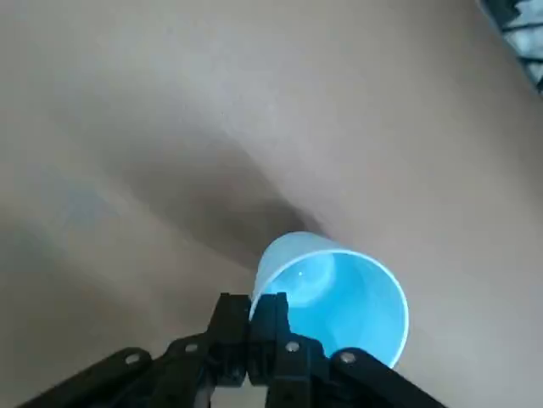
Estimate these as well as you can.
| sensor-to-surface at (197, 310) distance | 0.251 metres |
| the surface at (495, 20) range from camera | 0.233 metres |
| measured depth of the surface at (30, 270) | 0.232 metres |
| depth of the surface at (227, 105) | 0.225 metres |
